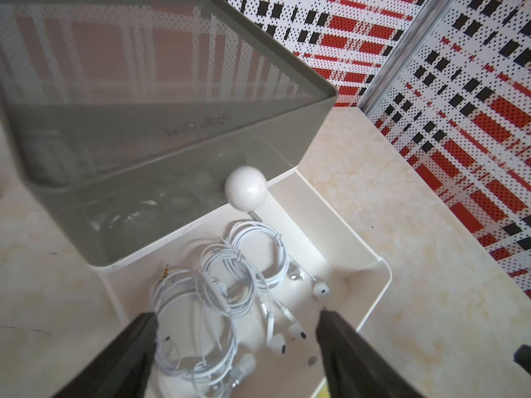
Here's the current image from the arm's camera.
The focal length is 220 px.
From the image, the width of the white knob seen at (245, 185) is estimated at 3 cm.
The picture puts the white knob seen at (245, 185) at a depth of 14 cm.
